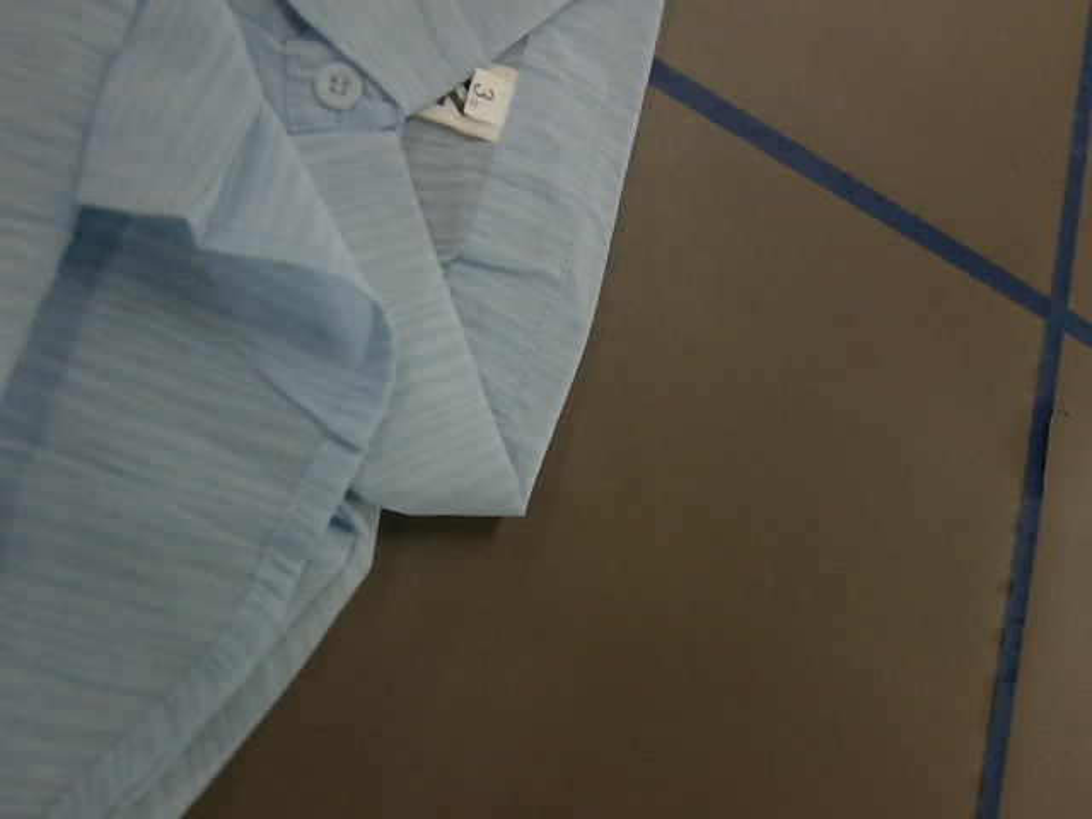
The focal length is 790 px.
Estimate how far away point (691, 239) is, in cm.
24.8
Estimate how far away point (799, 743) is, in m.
0.234
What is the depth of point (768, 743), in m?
0.230
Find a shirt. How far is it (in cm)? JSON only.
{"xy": [297, 306], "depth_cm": 18.9}
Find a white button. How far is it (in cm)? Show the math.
Pixel: (338, 86)
Opposite edges: (321, 69), (355, 102)
Apparent span = √((355 − 321)² + (102 − 69)²) = 47 px
Real span ≈ 1.2 cm
Distance = focal length × real span ÷ apparent span = 790 × 1.2 ÷ 47 = 20.2 cm
